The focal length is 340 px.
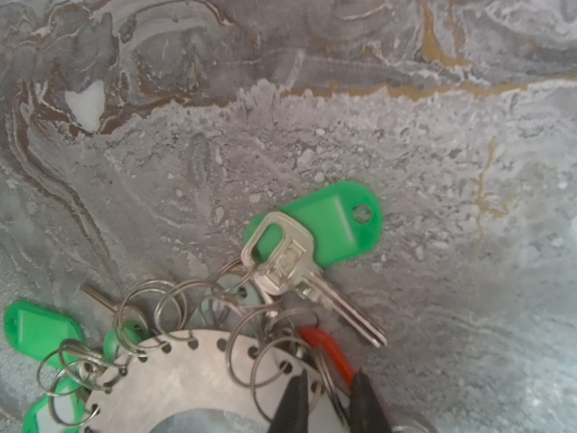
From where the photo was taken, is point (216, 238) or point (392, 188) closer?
point (392, 188)

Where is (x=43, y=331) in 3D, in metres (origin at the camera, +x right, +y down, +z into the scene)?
(-0.105, 0.046, 0.168)

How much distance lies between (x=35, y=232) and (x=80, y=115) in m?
0.056

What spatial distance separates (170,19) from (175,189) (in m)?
0.057

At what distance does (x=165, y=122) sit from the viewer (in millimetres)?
133

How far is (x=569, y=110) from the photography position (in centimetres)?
8.0

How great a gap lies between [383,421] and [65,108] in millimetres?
159

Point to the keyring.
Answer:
[182,383]

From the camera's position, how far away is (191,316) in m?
0.139

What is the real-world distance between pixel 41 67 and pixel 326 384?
0.163 m

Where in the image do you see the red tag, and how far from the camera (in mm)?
[323,346], 115 mm

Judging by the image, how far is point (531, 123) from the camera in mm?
84

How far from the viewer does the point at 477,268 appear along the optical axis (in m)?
0.095

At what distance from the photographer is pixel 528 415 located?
9.4 cm

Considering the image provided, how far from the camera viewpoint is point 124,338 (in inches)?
5.59

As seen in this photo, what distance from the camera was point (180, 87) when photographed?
12.8 cm

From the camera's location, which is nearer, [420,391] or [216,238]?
[420,391]

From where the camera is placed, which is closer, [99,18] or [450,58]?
[450,58]

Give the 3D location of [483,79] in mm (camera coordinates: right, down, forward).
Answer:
(54, -35, 87)
